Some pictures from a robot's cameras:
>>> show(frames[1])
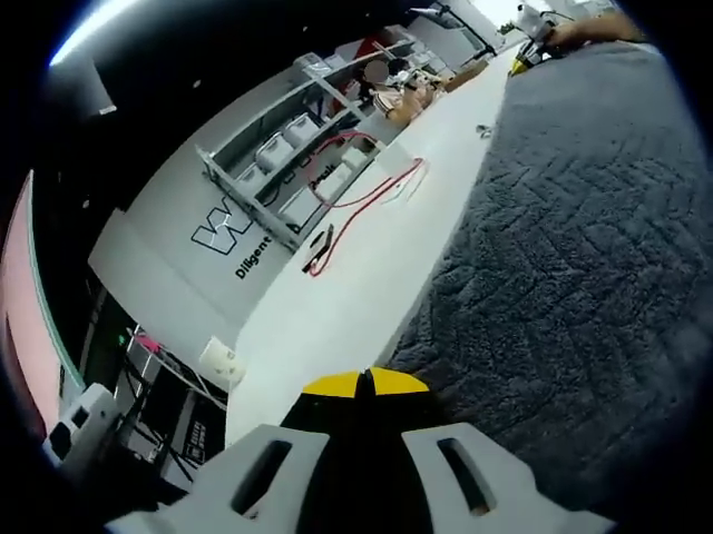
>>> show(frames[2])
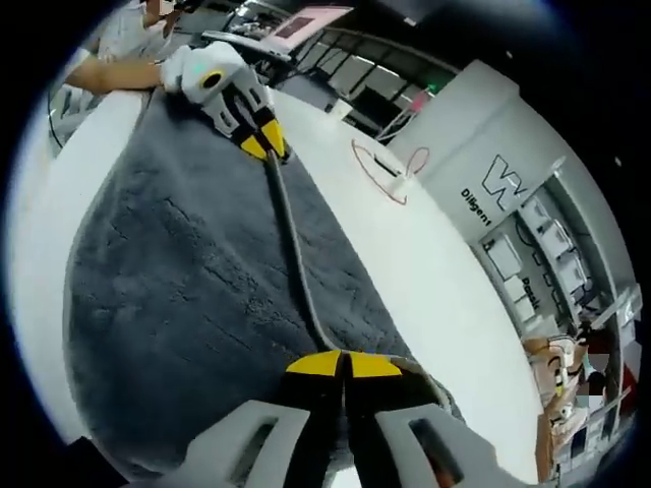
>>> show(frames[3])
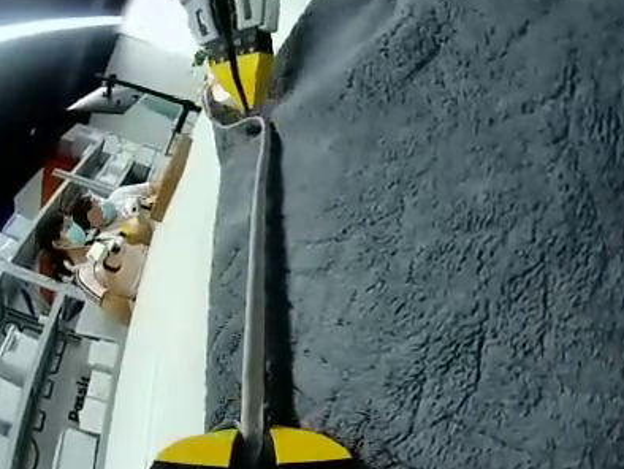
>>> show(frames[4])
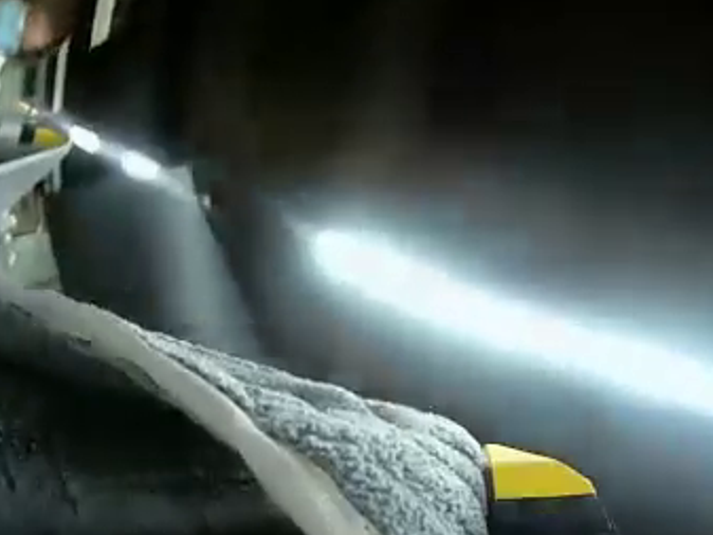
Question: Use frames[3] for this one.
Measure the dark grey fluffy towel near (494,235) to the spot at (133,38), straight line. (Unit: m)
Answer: 6.05

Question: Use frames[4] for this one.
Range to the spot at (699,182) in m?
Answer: 1.18

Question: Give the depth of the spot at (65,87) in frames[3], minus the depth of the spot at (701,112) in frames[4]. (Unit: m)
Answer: 2.27

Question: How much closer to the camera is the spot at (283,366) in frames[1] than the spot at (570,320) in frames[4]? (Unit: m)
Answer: 1.38

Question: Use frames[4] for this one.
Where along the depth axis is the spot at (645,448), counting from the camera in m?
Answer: 1.52

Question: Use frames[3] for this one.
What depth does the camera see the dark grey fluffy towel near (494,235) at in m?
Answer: 0.07

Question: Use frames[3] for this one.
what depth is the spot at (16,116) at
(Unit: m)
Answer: 2.43

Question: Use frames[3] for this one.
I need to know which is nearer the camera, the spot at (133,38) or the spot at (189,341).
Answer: spot at (189,341)

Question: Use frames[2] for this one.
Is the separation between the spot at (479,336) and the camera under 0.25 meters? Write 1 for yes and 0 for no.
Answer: 0

